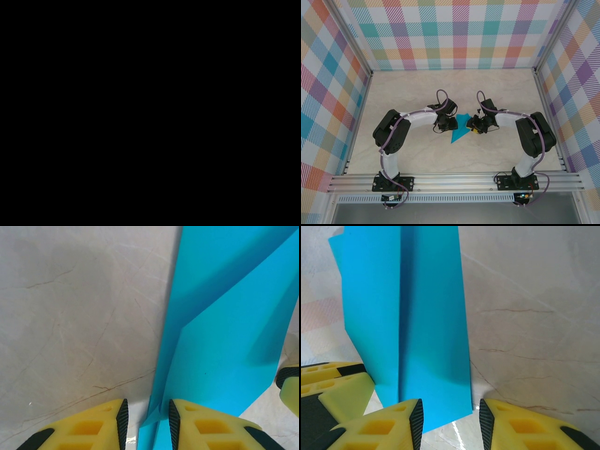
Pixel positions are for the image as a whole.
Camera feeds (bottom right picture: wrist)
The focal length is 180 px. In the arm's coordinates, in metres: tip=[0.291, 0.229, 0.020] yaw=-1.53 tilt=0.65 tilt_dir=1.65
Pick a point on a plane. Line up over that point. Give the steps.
Plane: pixel (427, 319)
Where the gripper would land: (461, 396)
Error right in the picture ≈ -0.020 m
Error up in the picture ≈ 0.041 m
Picture right, in the arm's axes = (cos(yaw), sin(yaw)) = (cos(-1.53), sin(-1.53)) = (0.041, -0.999)
Picture up, in the arm's axes = (-sin(yaw), cos(yaw)) = (0.999, 0.041)
Move = error right × picture right + error up × picture up = -0.020 × (0.041, -0.999) + 0.041 × (0.999, 0.041) = (0.040, 0.022) m
Goal = tip + move = (0.291, 0.229) + (0.040, 0.022) = (0.331, 0.251) m
Length of the move = √(0.040² + 0.022²) = 0.046 m
Lined up already (within 0.02 m)? 0.046 ≥ 0.02, so no
